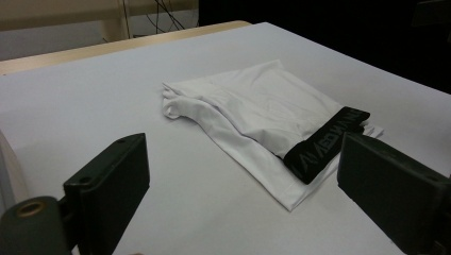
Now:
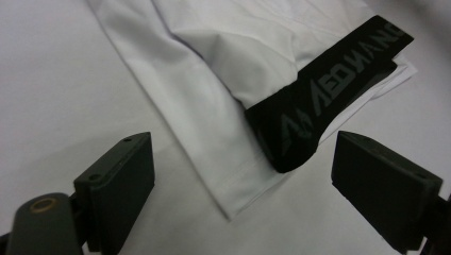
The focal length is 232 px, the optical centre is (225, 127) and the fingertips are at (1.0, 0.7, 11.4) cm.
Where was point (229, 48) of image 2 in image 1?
[269, 134]
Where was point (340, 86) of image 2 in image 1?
[332, 143]
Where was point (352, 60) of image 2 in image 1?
[335, 130]
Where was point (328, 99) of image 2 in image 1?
[326, 150]
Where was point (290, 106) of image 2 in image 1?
[303, 150]
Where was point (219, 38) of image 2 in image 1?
[264, 131]
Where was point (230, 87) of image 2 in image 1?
[273, 151]
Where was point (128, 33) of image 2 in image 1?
[223, 138]
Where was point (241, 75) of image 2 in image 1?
[277, 144]
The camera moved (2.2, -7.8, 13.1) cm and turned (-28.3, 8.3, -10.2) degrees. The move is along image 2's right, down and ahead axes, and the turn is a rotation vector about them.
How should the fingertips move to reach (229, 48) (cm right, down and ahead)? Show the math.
In image 1: (269, 134)
Lens distortion: small
With the camera's turn undone = (269, 134) rotated by (28.3, -8.3, 10.2) degrees = (246, 18)
Parallax in y = 18 − 48 = -30 px
Pixels from centre = 18 − 127 = -109 px
Depth = (focal length × move down − pixels from centre × move ahead) / parallax = (232 × (-7.8) − (-109) × 13.1) / (-30) = (-1809.6 − (-1427.9)) / (-30) = -381.7 / (-30) = 12.7 cm
Right of the camera = (x − centre x) × depth / focal length = (229 − 225) × 12.7 / 232 = 0.2 cm
Down from the camera = (y − centre y) × depth / focal length = (48 − 127) × 12.7 / 232 = -4.3 cm
Offset = (right, down, depth) − fingertips = (0.2, -4.3, 12.7) − (1.0, 0.7, 11.4) = (-0.8, -5.0, 1.3) cm
Is that point where the fingertips would close? no
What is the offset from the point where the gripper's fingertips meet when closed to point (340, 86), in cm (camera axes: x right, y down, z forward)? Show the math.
In image 1: (332, 143)
Lens distortion: small
With the camera's turn undone = (332, 143) rotated by (28.3, -8.3, 10.2) degrees = (305, 42)
Parallax in y = 42 − 86 = -44 px
Pixels from centre = 42 − 127 = -85 px
Depth = (focal length × move down − pixels from centre × move ahead) / parallax = (232 × (-7.8) − (-85) × 13.1) / (-44) = (-1809.6 − (-1113.5)) / (-44) = -696.1 / (-44) = 15.8 cm
Right of the camera = (x − centre x) × depth / focal length = (340 − 225) × 15.8 / 232 = 7.8 cm
Down from the camera = (y − centre y) × depth / focal length = (86 − 127) × 15.8 / 232 = -2.8 cm
Offset = (right, down, depth) − fingertips = (7.8, -2.8, 15.8) − (1.0, 0.7, 11.4) = (6.8, -3.5, 4.4) cm
Is that point where the fingertips would close? no
